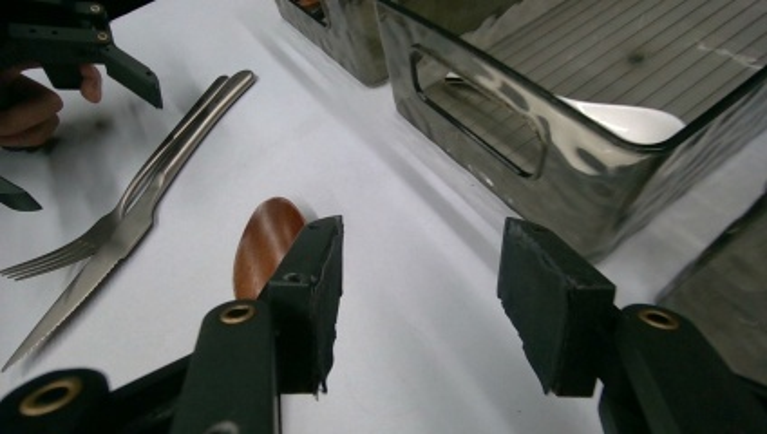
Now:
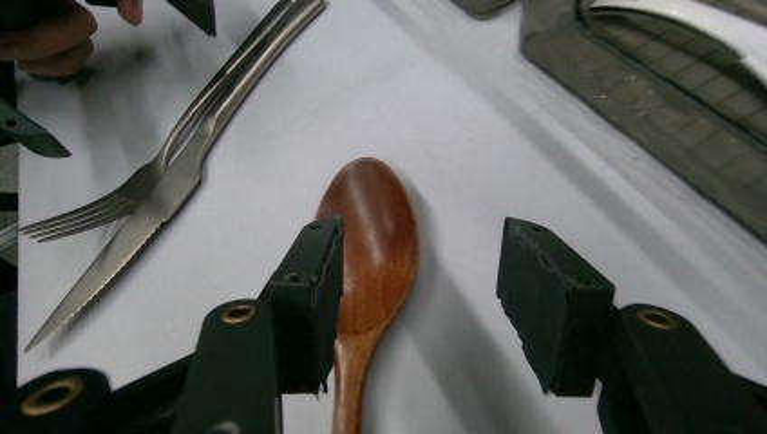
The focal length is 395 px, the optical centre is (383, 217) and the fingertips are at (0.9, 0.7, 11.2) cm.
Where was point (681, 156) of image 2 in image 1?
[499, 183]
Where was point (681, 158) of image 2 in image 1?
[499, 185]
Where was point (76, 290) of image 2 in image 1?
[47, 318]
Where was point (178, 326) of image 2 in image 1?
[133, 340]
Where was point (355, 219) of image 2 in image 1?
[269, 244]
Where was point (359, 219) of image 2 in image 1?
[271, 245]
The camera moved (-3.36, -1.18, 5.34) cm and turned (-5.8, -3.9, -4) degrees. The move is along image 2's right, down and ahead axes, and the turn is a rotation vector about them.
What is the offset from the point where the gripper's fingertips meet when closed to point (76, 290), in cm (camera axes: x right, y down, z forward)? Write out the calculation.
Same point in image 1: (47, 318)
Lens distortion: small
With the camera's turn undone = (47, 318) rotated by (5.8, 3.9, 4) degrees = (92, 251)
Shift in y = 251 - 290 = -39 px
Pixels from centre = 251 - 217 = 34 px
Depth = (focal length * move down - pixels from centre * move ahead) / shift = (395 * (-1.18) - 34 * 5.34) / (-39) = (-466.1 - 181.56) / (-39) = -647.66 / (-39) = 16.6 cm
Right of the camera = (x - centre x) * depth / focal length = (76 - 383) * 16.6 / 395 = -12.9 cm
Down from the camera = (y - centre y) * depth / focal length = (290 - 217) * 16.6 / 395 = 3.1 cm
From the fingertips = (right, down, depth) - fingertips = (-12.9, 3.1, 16.6) - (0.9, 0.7, 11.2) = (-13.8, 2.4, 5.4) cm
Would the fingertips close on that exact spot? no
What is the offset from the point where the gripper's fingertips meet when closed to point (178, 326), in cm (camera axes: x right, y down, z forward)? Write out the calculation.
Same point in image 1: (133, 340)
Lens distortion: small
With the camera's turn undone = (133, 340) rotated by (5.8, 3.9, 4) degrees = (168, 278)
Shift in y = 278 - 326 = -48 px
Pixels from centre = 278 - 217 = 61 px
Depth = (focal length * move down - pixels from centre * move ahead) / shift = (395 * (-1.18) - 61 * 5.34) / (-48) = (-466.1 - 325.74) / (-48) = -791.84 / (-48) = 16.5 cm
Right of the camera = (x - centre x) * depth / focal length = (178 - 383) * 16.5 / 395 = -8.6 cm
Down from the camera = (y - centre y) * depth / focal length = (326 - 217) * 16.5 / 395 = 4.6 cm
From the fingertips = (right, down, depth) - fingertips = (-8.6, 4.6, 16.5) - (0.9, 0.7, 11.2) = (-9.5, 3.9, 5.3) cm
Would the fingertips close on that exact spot? no
